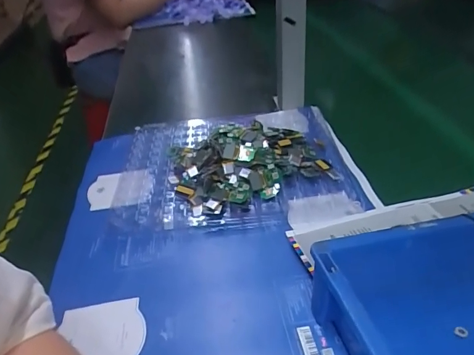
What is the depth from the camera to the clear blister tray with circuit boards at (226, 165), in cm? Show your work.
Opposite edges: (116, 192), (347, 169)
Actual span parallel to the image plane ≈ 30.7 cm
Span in pixels = √((347 − 116)² + (192 − 169)²) = 232 px
Focal length ≈ 410 px
Distance from the camera = focal length × actual span / span in pixels = 410 × 30.7 / 232 = 54.3 cm
